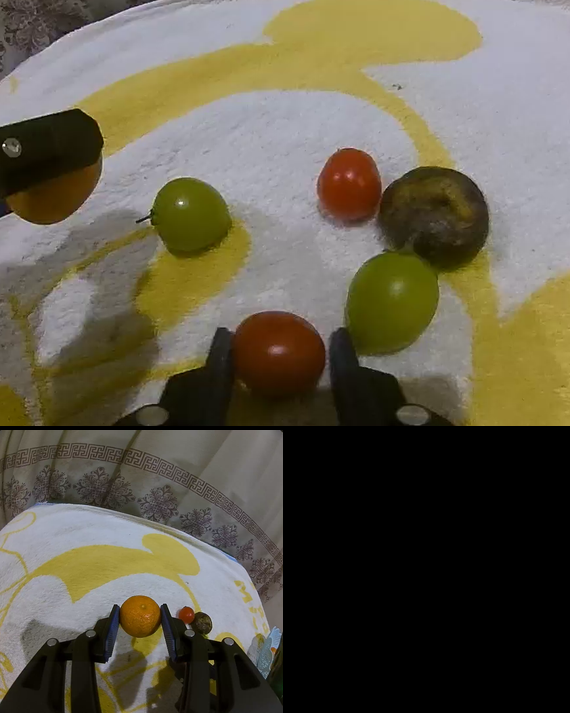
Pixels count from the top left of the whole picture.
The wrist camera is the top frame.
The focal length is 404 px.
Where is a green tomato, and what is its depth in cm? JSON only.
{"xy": [391, 302], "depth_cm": 11.1}
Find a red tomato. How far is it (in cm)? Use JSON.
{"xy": [281, 352], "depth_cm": 11.1}
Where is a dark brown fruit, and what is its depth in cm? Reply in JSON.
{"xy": [435, 218], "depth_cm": 12.5}
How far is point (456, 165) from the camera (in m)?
0.16
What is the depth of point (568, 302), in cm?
11.4
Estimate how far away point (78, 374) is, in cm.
14.0
